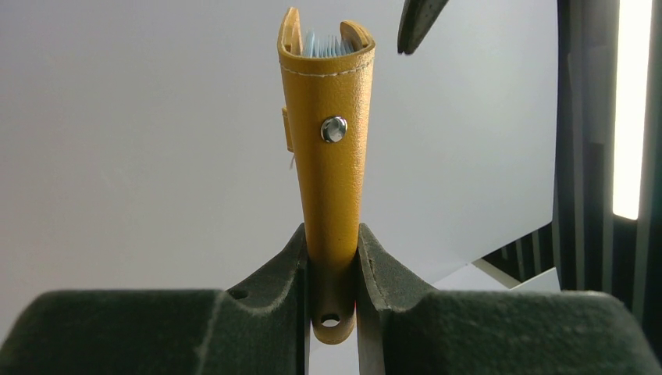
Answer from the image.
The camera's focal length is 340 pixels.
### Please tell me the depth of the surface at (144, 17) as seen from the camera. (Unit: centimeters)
43.1

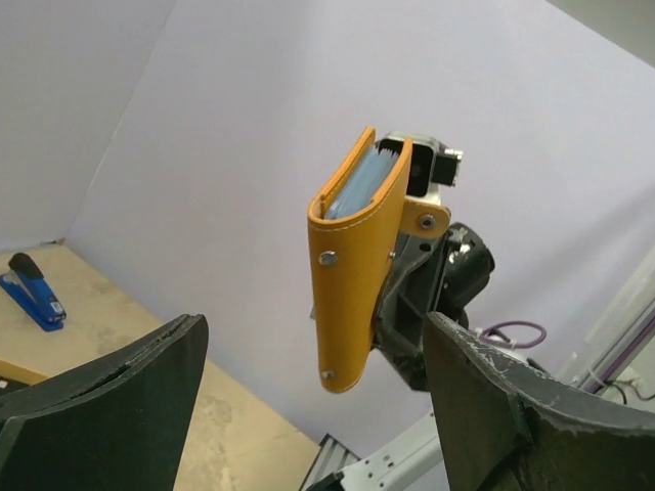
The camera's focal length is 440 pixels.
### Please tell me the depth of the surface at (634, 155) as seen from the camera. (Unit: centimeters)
75.0

